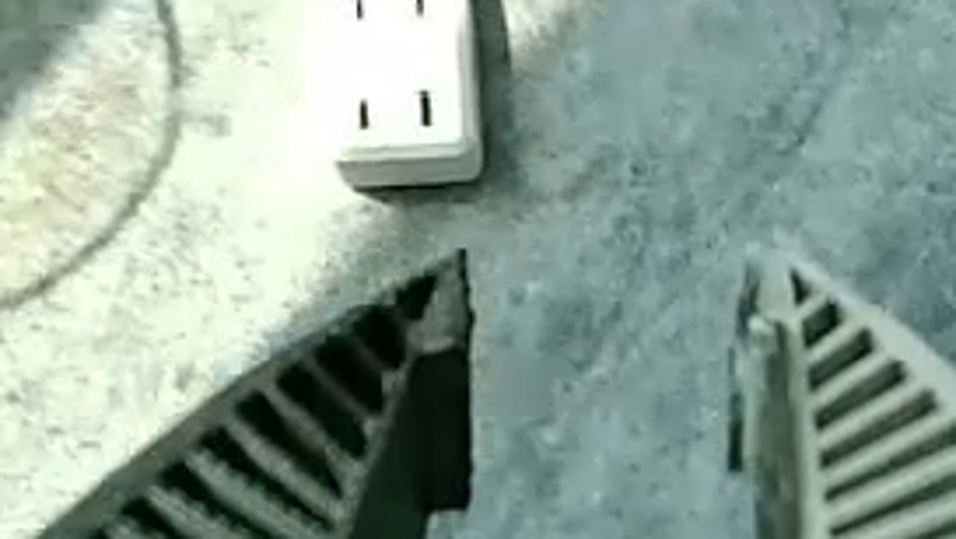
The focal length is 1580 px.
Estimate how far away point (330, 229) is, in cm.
31.7
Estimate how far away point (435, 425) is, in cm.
12.2
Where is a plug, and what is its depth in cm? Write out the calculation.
Location: (397, 47)
Opposite edges: (312, 49), (473, 37)
Apparent size = sqrt((473 - 312)**2 + (49 - 37)**2) = 161 px
True size ~ 3.1 cm
Distance = focal length * true size / apparent size = 1580 * 3.1 / 161 = 30.4 cm
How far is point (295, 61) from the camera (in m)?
0.329
